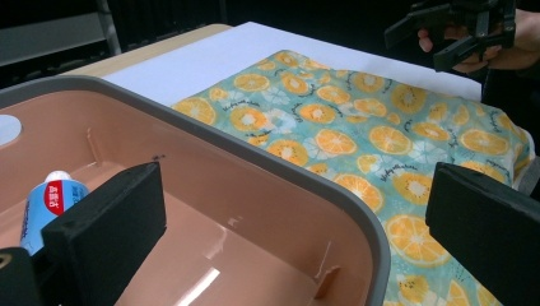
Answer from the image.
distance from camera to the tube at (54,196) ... 18.4cm.
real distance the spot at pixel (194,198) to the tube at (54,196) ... 9.4cm.
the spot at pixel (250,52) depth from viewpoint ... 50.4cm.
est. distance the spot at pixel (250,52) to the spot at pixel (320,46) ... 15.7cm.
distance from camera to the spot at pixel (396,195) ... 27.4cm.
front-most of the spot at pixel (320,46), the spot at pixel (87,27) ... The spot at pixel (320,46).
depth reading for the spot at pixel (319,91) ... 42.0cm.
